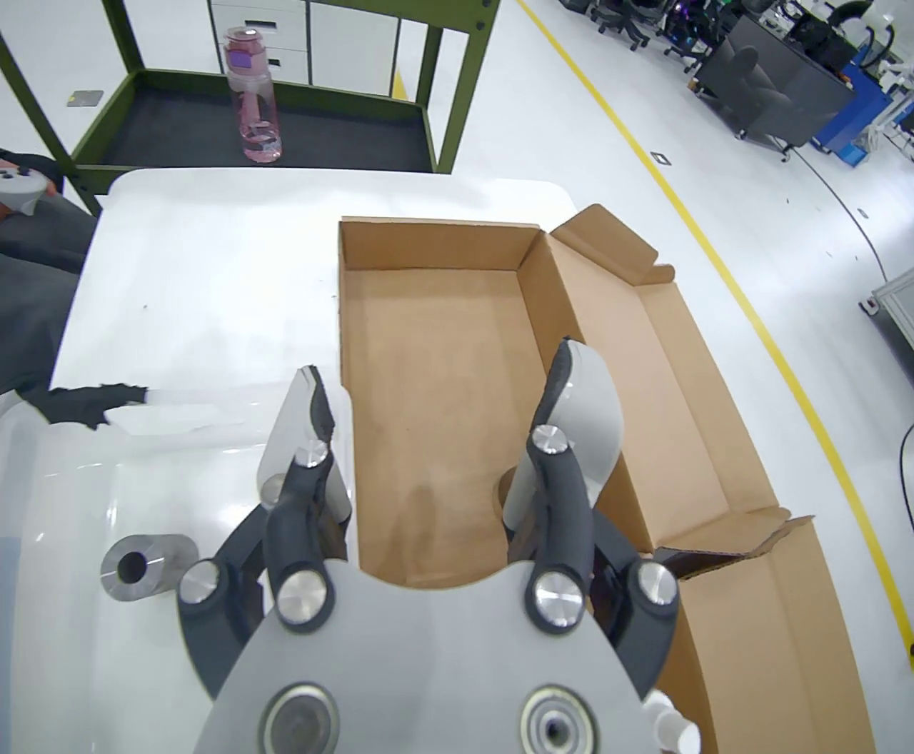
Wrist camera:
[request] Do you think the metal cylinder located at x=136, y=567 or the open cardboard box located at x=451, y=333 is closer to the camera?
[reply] The metal cylinder.
